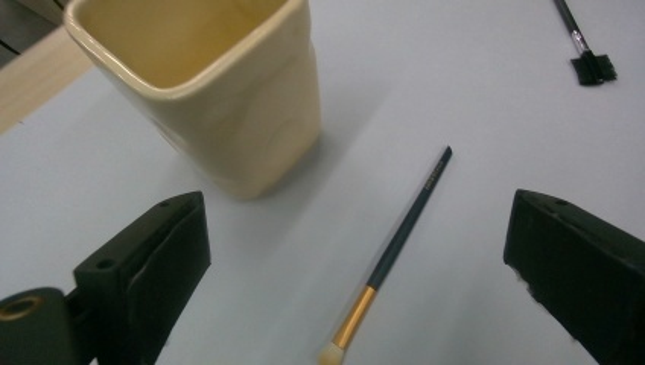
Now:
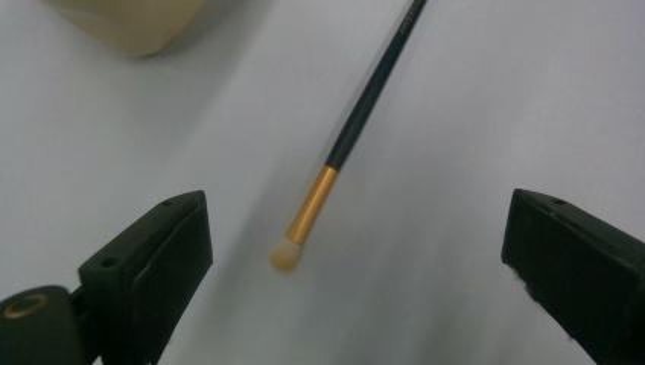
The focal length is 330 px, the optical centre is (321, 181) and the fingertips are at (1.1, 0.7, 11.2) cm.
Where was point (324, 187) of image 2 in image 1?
[365, 303]
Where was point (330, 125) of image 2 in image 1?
[371, 254]
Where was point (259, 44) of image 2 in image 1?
[323, 194]
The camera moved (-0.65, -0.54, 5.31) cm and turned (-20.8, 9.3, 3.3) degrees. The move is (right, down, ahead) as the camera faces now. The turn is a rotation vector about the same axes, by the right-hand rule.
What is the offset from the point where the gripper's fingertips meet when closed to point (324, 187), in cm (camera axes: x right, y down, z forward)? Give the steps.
In image 1: (365, 303)
Lens distortion: small
Without the rotation = (365, 303) rotated by (20.8, -9.3, -3.3) degrees = (313, 176)
Disparity in x = 313 - 324 = -11 px
Pixels from centre = 313 - 321 = -8 px
Depth = (focal length * move right - pixels from centre * move ahead) / disparity = (330 * (-0.65) - (-8) * 5.31) / (-11) = (-214.5 - (-42.48)) / (-11) = -172.02 / (-11) = 15.6 cm
Right of the camera = (x - centre x) * depth / focal length = (324 - 321) * 15.6 / 330 = 0.1 cm
Down from the camera = (y - centre y) * depth / focal length = (187 - 181) * 15.6 / 330 = 0.3 cm
From the fingertips = (right, down, depth) - fingertips = (0.1, 0.3, 15.6) - (1.1, 0.7, 11.2) = (-1.0, -0.4, 4.4) cm
Would the fingertips close on that exact spot? no
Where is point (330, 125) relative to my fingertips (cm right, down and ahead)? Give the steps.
In image 1: (371, 254)
Lens distortion: small, but there's too little parallax to triangulate reliably
Depth by eye ≈ 15.2 cm
Right of the camera = (x - centre x) * depth / focal length = (330 - 321) * 15.2 / 330 = 0.4 cm
Down from the camera = (y - centre y) * depth / focal length = (125 - 181) * 15.2 / 330 = -2.6 cm
From the fingertips = (right, down, depth) - fingertips = (0.4, -2.6, 15.2) - (1.1, 0.7, 11.2) = (-0.7, -3.3, 4.0) cm
Would the fingertips close on that exact spot? no
